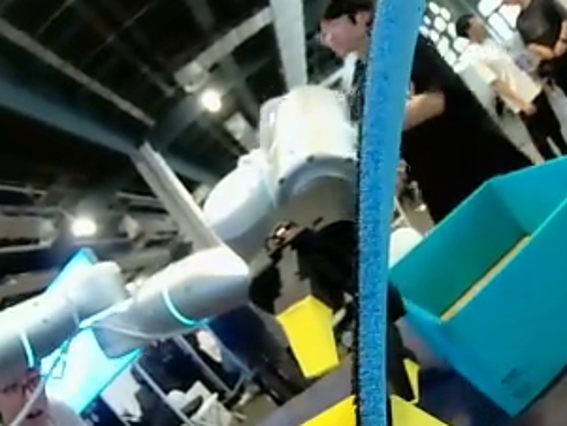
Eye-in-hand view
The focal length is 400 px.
the spot at (x=61, y=164) depth from viewpoint	5.96 metres.
depth reading for the insole at (x=388, y=110)	0.07 metres.
the spot at (x=93, y=42) z distance from camera	4.77 metres.
which nearer the spot at (x=242, y=100) vs the spot at (x=127, y=136)	The spot at (x=127, y=136).
the spot at (x=481, y=213) depth (from camera)	0.67 metres.
distance from the spot at (x=187, y=142) to the insole at (x=388, y=110)	7.90 metres.
the spot at (x=181, y=19) distance to camera	5.40 metres.
